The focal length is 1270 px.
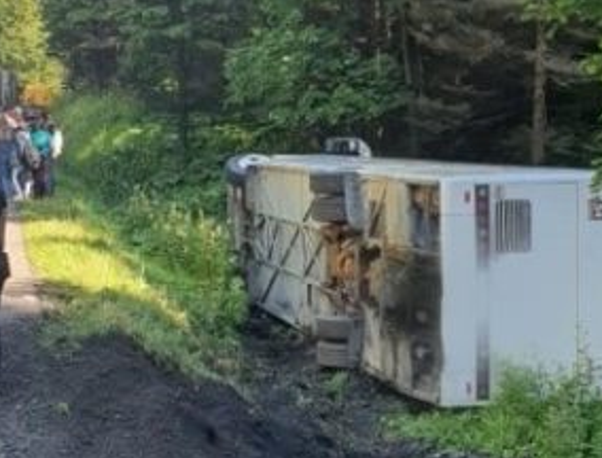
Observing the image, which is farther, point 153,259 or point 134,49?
point 134,49

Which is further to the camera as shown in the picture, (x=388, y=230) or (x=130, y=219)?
(x=130, y=219)

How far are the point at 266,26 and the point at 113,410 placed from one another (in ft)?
60.8

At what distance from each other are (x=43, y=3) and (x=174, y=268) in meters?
35.7

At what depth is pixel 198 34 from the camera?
28967mm

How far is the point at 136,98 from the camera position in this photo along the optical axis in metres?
37.2

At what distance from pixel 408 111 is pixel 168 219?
4343 mm

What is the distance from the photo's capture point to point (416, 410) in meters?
11.6

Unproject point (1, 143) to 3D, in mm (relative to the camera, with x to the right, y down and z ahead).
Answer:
(-5932, -1700, 24831)

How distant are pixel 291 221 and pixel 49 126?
1384 cm

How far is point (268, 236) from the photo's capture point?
52.4ft

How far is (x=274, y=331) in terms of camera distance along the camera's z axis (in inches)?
613

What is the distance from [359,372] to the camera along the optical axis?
42.5ft

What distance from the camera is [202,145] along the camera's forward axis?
29.7 metres

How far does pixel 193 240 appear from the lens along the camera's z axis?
18.5 meters

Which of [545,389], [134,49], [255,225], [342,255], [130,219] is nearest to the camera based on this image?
[545,389]

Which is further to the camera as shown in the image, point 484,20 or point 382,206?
point 484,20

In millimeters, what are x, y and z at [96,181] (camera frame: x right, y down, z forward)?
(-5504, -1285, 33920)

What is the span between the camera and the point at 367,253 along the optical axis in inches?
487

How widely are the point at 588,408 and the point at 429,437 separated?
4.27 feet

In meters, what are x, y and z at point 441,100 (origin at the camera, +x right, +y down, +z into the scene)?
(2.22, -2.03, 20.27)

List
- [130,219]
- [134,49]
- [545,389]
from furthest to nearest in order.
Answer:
[134,49] → [130,219] → [545,389]

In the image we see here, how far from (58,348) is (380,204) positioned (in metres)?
3.38
